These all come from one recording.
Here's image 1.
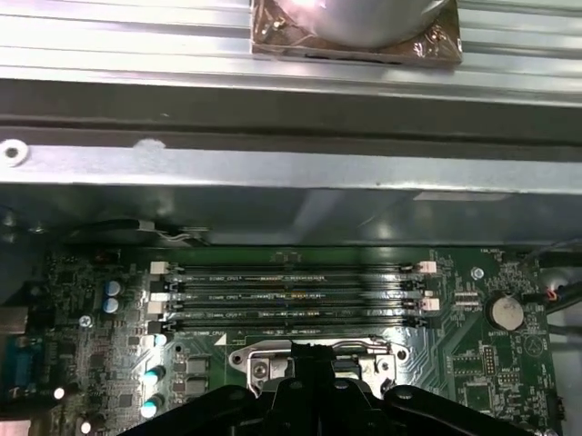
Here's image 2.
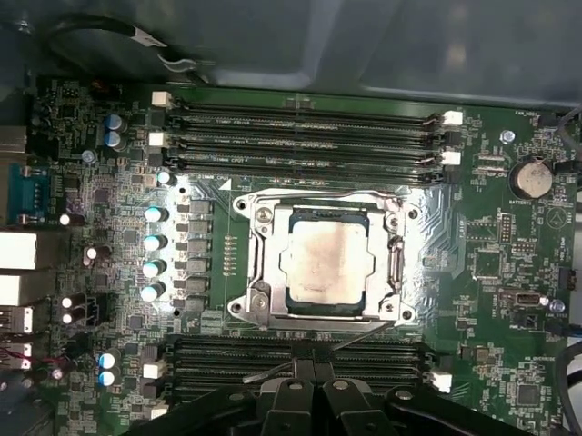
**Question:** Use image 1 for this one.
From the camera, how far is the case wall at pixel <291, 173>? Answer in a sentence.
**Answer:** I'd say 6.6 cm.

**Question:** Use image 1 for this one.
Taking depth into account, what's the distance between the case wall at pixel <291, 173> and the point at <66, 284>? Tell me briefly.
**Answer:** Estimated: 18.8 cm.

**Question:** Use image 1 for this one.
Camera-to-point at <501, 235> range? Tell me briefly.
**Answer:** Maybe 19.2 cm.

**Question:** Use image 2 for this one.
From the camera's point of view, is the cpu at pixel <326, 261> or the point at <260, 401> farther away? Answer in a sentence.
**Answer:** It would be the cpu at pixel <326, 261>.

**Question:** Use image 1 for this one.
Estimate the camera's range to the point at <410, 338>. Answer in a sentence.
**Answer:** It's roughly 21.2 cm from the lens.

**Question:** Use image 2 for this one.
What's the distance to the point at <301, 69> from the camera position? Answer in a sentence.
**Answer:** It's about 17.6 cm away.

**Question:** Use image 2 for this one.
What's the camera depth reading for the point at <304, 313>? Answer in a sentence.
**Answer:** The camera is 19.5 cm from the point at <304, 313>.

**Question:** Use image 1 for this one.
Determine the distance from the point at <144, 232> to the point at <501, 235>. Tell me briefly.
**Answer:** Around 18.6 cm, point to point.

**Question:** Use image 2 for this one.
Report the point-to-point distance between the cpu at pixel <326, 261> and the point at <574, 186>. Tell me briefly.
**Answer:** About 15.2 cm, straight-line.

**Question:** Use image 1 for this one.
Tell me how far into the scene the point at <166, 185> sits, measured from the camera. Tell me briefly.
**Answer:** Roughly 6.5 cm.

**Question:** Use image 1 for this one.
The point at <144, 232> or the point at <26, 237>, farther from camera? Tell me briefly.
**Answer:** Probably the point at <144, 232>.

